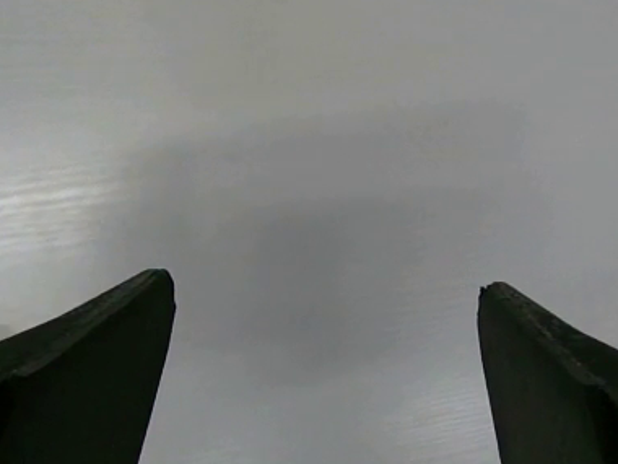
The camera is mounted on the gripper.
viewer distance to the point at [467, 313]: 14.3 inches
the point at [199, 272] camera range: 12.8 inches
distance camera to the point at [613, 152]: 15.0 inches
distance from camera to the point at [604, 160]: 14.9 inches
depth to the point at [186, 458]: 13.0 inches
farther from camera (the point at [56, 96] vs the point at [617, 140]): the point at [617, 140]
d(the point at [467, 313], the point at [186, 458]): 6.7 inches
